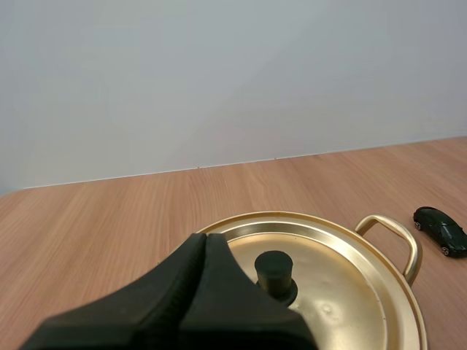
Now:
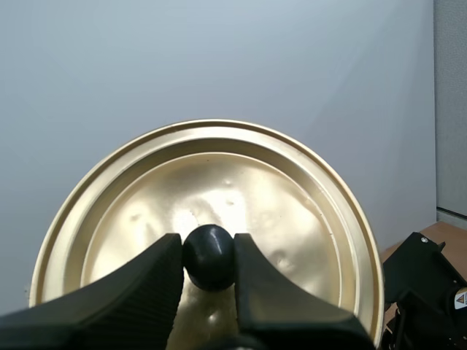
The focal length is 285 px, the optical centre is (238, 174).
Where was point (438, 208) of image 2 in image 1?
out of view
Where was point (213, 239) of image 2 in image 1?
moved
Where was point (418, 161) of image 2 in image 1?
out of view
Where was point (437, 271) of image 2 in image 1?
out of view
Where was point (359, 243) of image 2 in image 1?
moved
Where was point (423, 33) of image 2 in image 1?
out of view
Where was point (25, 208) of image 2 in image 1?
out of view
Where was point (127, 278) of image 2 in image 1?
on the gripper
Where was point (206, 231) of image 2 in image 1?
moved
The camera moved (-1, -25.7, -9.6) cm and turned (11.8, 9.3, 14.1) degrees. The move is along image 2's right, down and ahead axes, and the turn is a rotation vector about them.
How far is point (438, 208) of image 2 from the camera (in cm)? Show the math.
In image 1: out of view, so can't triangulate
Depth ≈ 77.3 cm
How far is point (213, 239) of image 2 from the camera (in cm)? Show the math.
In image 1: it moved, so can't triangulate
Depth ≈ 12.4 cm
